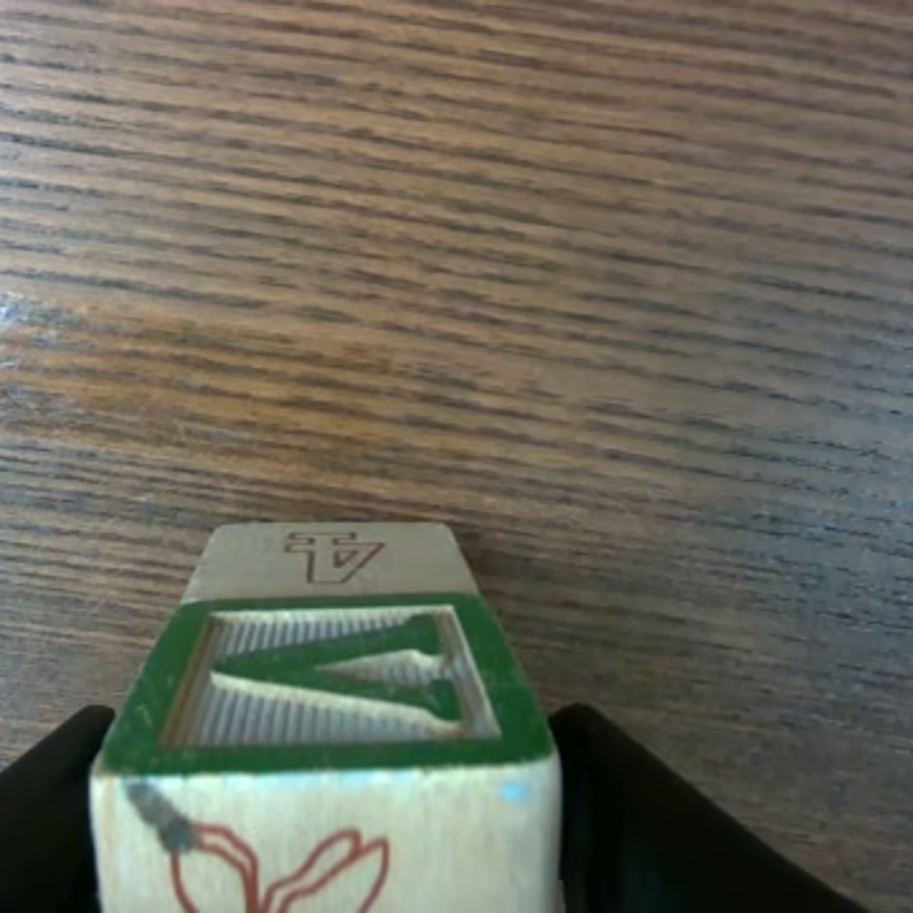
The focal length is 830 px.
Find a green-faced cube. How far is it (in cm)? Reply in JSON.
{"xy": [328, 777], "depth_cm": 6.4}
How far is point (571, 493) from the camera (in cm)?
10.9
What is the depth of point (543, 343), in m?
0.105
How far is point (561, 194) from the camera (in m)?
0.101
